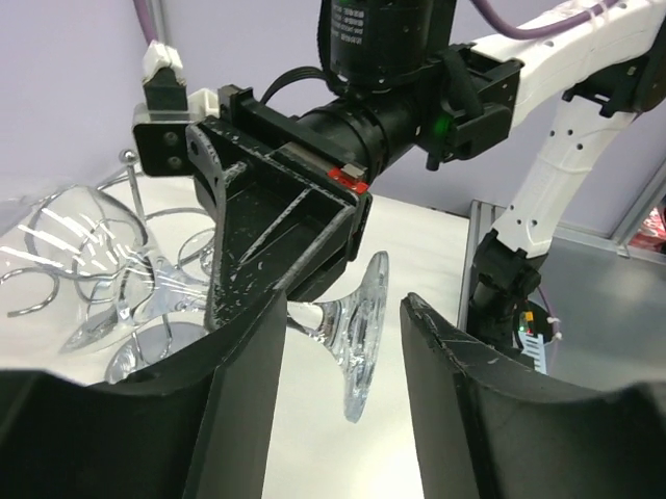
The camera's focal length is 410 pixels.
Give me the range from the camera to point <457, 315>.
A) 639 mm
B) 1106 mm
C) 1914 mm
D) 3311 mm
A
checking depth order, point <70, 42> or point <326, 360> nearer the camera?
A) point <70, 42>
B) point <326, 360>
B
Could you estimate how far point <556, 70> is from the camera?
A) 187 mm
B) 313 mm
B
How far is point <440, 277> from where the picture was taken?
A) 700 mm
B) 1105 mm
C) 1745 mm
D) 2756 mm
A
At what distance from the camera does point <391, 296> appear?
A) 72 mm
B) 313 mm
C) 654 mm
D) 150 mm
C
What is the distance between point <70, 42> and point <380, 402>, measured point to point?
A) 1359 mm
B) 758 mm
B
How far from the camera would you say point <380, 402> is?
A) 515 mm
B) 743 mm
A
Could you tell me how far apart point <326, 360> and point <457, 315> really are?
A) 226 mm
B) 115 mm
A
